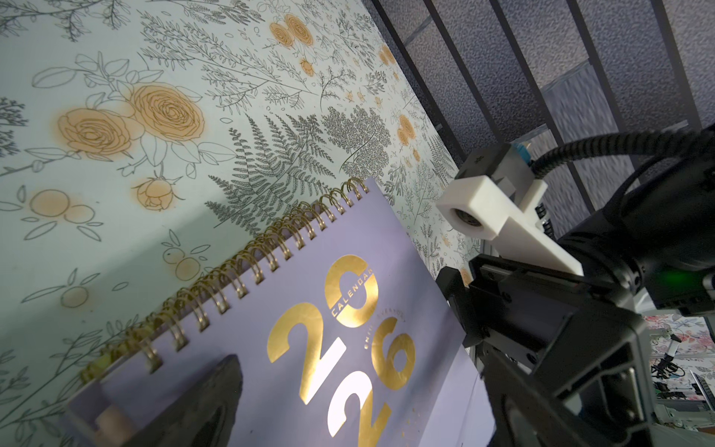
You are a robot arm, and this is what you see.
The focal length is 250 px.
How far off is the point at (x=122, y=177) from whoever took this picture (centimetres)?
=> 13.7 centimetres
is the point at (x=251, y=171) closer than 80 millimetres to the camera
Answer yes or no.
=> no
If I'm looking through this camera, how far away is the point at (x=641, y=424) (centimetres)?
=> 10.8 centimetres
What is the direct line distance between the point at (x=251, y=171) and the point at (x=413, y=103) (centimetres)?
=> 42.5 centimetres
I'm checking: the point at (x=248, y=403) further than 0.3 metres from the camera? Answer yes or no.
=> no
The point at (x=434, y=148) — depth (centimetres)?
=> 51.8 centimetres
